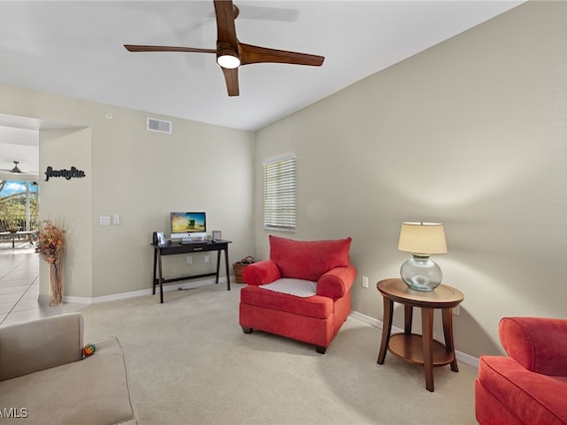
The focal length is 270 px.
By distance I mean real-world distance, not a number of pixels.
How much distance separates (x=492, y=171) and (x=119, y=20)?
10.2 feet

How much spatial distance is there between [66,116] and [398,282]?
4338 millimetres

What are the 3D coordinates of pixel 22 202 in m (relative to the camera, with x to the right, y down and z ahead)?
(-9.22, -0.37, 9.42)

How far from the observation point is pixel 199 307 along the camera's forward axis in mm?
3458

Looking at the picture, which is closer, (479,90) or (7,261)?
(479,90)

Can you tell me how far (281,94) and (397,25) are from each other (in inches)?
61.5

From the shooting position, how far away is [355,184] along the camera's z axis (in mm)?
3193

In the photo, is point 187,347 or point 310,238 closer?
point 187,347

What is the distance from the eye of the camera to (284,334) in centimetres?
253

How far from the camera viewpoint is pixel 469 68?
2.24 m

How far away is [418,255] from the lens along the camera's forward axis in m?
2.18

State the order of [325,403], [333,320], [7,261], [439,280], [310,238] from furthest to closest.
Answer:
[7,261] > [310,238] > [333,320] > [439,280] > [325,403]

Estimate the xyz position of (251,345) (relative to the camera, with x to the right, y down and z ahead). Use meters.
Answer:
(-0.30, 1.23, 2.51)

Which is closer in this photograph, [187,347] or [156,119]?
[187,347]

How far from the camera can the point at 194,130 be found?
14.5 feet

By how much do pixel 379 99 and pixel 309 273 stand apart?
2021mm

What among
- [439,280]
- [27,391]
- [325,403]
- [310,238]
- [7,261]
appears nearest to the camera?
[27,391]

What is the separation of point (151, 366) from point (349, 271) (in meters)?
1.95

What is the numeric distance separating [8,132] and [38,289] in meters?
2.71

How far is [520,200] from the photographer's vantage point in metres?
1.97

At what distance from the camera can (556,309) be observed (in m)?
1.81

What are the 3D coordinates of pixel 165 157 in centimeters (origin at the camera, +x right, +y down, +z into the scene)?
(-183, -86, 416)

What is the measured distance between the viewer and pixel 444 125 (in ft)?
7.88
